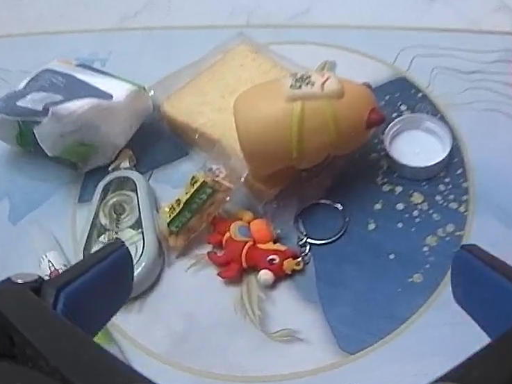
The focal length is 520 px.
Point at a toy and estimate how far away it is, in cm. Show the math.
Location: (242, 241)
Edges: (208, 241), (300, 256)
Size in pixels = sqrt((300 - 208)^2 + (256 - 241)^2) = 93 px
Real size: about 5.2 cm
Depth = focal length * real size / size in pixels = 520 * 5.2 / 93 = 29.1 cm
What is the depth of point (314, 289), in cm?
26.2
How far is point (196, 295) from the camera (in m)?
0.266
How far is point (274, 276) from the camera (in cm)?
26.7
